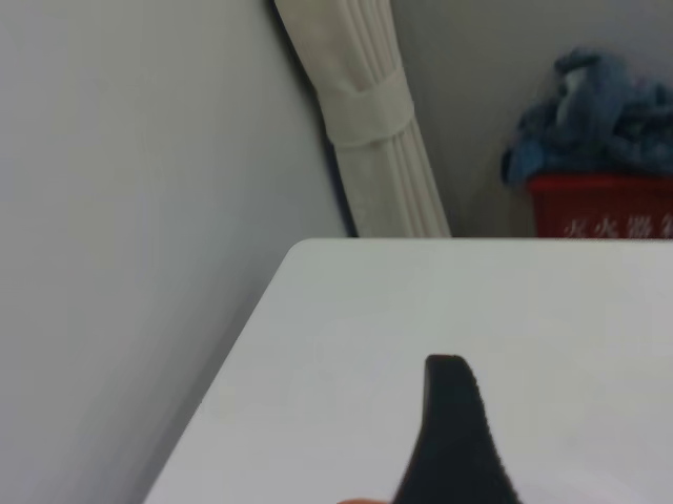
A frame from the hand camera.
**what is distance of the tied-back cream curtain @ (369, 126) to the camera**
about 38.2 inches

**The surface at (146, 383) or the surface at (535, 105): which one is farther away from the camera?**
the surface at (535, 105)

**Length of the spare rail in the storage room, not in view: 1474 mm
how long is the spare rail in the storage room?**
The spare rail in the storage room is 1474 mm long.

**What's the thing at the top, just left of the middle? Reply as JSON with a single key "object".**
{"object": "curtain"}

**Checking: how far is the red bin @ (602, 205) from my camera right now?**
about 42.5 inches

**How much further from the lens than the surface at (221, 72) is the surface at (347, 218)?**
about 16.2 inches

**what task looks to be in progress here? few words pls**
Unclear from this frame

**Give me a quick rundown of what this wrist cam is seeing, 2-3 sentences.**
A mostly bare white surface fills the lower part of the view, next to a plain pale wall on the left. A dark finger-like part pokes up from the bottom edge, with a bit of something orange beside it. Behind the surface there's a gathered cream curtain and a red box with blue fabric on top.

